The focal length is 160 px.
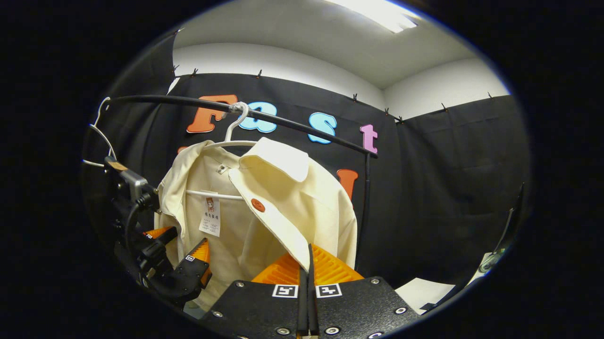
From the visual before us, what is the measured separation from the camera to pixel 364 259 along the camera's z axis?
92.8 centimetres

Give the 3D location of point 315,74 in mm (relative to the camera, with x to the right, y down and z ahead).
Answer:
(182, -1588, 1696)

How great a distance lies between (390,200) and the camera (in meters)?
1.088

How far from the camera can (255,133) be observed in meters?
0.846

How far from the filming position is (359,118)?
109.9 cm

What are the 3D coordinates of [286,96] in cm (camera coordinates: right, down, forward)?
(-11.4, -61.1, 92.7)

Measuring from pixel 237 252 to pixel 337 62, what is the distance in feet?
9.132

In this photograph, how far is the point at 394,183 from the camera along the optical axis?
1.126 metres

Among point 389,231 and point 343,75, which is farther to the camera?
point 343,75

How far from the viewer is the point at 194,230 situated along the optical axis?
221 millimetres

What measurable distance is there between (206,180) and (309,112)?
0.894 m

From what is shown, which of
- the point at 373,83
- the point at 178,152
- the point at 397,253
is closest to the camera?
the point at 178,152

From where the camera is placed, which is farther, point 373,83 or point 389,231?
point 373,83

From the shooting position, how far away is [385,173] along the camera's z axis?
110.6cm

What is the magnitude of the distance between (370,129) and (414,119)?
0.557 meters

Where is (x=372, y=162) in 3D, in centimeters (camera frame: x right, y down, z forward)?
(53.8, -9.2, 107.8)

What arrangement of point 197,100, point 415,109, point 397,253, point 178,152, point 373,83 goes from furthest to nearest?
1. point 373,83
2. point 415,109
3. point 397,253
4. point 178,152
5. point 197,100

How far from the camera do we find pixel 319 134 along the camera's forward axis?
1.178 feet

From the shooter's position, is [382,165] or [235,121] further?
[382,165]

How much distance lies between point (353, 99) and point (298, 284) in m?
1.403

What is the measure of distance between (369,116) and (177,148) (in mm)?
1463

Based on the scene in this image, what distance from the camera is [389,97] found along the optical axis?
2.051m

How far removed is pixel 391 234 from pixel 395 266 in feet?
1.179
